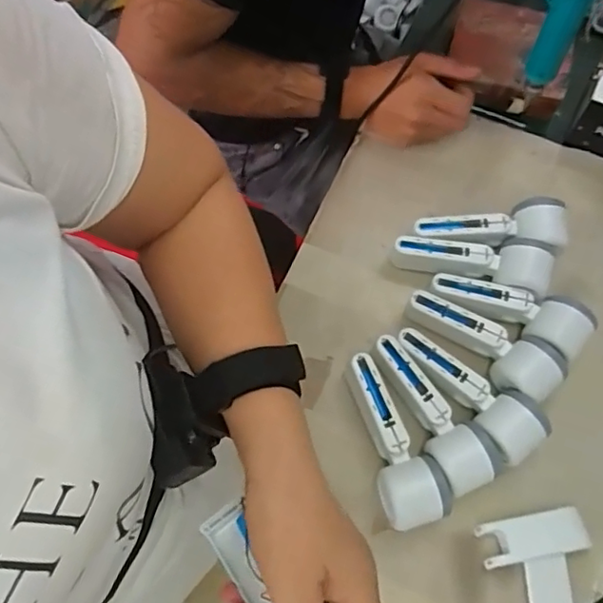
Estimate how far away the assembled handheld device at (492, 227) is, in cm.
64.9
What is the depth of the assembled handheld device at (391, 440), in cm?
57.0
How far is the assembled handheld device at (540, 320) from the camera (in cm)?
61.7
